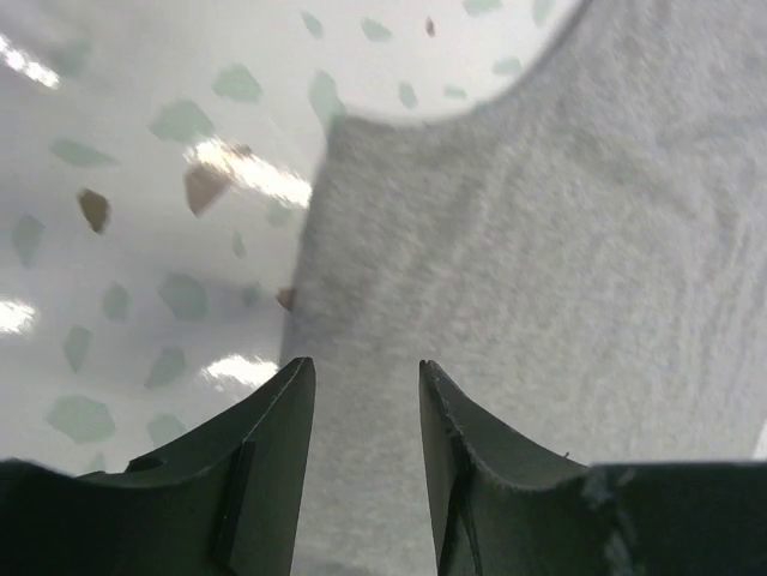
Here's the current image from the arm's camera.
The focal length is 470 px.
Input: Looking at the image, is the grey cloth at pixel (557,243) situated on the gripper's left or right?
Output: right
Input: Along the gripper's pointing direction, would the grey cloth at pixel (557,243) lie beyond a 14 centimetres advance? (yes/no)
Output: no
